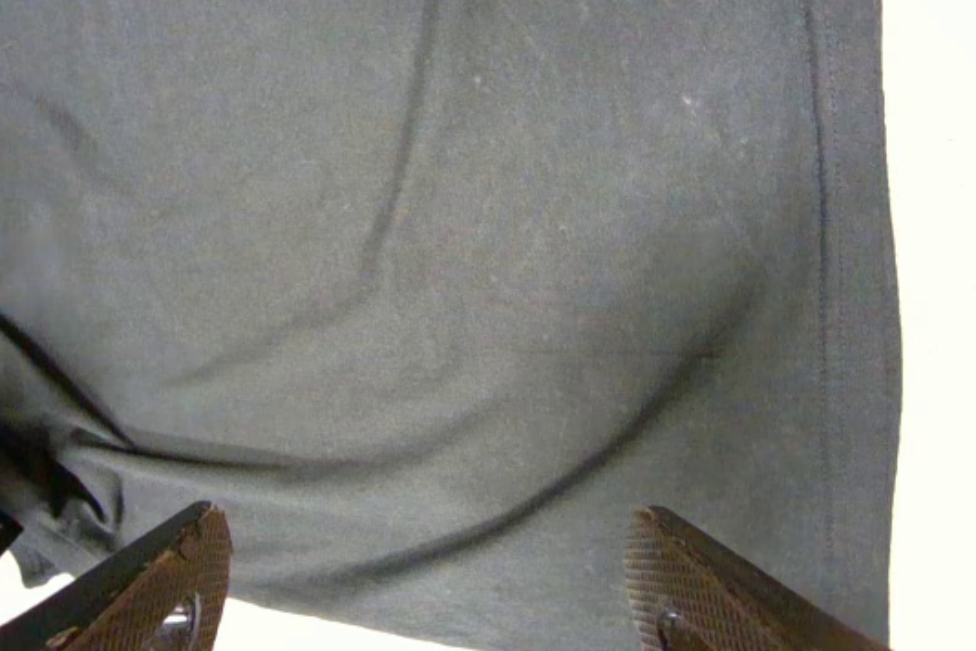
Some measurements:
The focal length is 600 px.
What's the forward offset of the black garment @ (404, 269) from the fingertips along the tool axis? A rough figure will do.
The black garment @ (404, 269) is 176 millimetres ahead.

Is the black garment @ (404, 269) on the gripper's line, within 40 millimetres? Answer yes or no.
Yes.

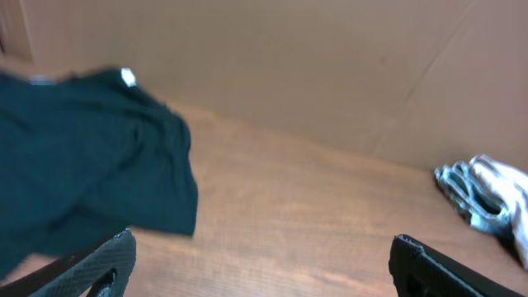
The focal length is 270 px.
What's the forward offset of the black garment @ (96, 176) from the fingertips along the tool axis? A rough figure will do.
The black garment @ (96, 176) is 219 millimetres ahead.

